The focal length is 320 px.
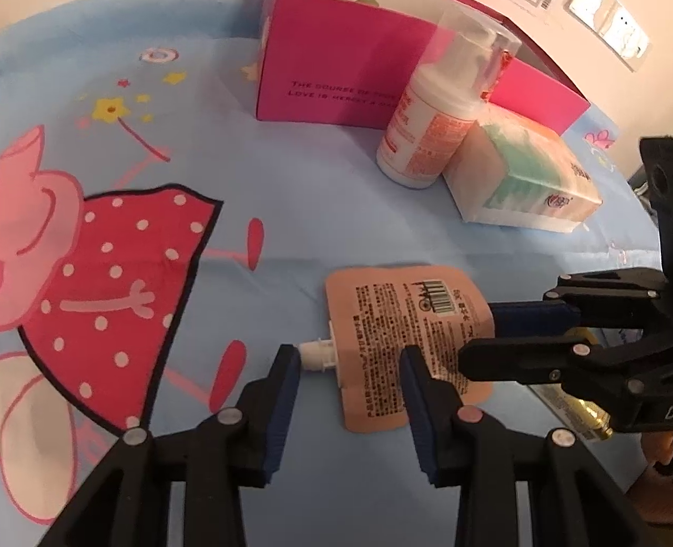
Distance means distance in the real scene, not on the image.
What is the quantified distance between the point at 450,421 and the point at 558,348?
5.9 centimetres

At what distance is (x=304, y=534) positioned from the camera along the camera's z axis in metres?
0.093

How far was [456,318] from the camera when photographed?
0.434ft

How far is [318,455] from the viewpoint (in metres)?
0.111

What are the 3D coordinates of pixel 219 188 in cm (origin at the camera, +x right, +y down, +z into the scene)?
(-6.2, -4.5, 16.0)

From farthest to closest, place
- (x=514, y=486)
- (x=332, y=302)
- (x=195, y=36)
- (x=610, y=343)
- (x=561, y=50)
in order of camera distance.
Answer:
1. (x=561, y=50)
2. (x=195, y=36)
3. (x=610, y=343)
4. (x=332, y=302)
5. (x=514, y=486)

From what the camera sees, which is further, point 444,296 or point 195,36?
point 195,36

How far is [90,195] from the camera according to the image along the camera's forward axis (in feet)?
0.446

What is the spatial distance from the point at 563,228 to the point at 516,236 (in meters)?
0.057

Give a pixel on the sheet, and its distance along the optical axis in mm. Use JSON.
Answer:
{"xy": [284, 164], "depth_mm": 180}

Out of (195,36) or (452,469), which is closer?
(452,469)

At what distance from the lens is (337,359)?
0.125m

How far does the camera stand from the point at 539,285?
7.40 inches

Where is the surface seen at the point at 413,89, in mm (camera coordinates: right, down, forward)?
(41, -101, 153)

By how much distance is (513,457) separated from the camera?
0.062m

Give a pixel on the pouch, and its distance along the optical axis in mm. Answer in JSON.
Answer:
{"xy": [377, 322], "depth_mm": 132}

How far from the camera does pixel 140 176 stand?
0.150m

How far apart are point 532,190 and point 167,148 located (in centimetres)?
22.2

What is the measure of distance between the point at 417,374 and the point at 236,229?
0.106m
